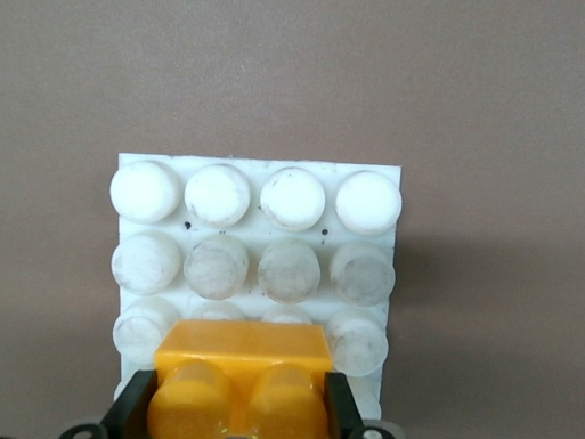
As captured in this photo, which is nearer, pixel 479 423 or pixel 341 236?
pixel 341 236

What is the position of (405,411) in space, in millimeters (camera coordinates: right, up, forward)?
(56, -96, 221)

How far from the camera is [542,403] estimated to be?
0.728ft

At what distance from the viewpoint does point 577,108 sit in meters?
0.200

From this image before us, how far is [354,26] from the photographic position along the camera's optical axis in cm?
19.3

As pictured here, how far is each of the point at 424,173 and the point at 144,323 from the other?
0.465ft

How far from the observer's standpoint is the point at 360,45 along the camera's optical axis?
0.637 feet

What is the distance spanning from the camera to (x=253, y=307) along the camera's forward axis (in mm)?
203

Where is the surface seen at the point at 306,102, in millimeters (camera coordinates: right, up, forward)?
(6, 52, 197)

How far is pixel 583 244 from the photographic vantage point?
0.210 meters

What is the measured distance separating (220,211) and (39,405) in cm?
14.6

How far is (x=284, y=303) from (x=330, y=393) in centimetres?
5.8

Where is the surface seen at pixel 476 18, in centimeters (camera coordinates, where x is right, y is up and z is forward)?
(7.8, 8.6, 19.4)

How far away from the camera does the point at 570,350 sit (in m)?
0.218

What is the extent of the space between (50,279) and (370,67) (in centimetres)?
18.0

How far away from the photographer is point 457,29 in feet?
0.636

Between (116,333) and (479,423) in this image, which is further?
(479,423)

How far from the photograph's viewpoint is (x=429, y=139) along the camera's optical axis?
0.659 ft

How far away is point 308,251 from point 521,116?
4.40 inches

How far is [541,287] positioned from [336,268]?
102 mm

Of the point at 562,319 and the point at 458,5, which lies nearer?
the point at 458,5
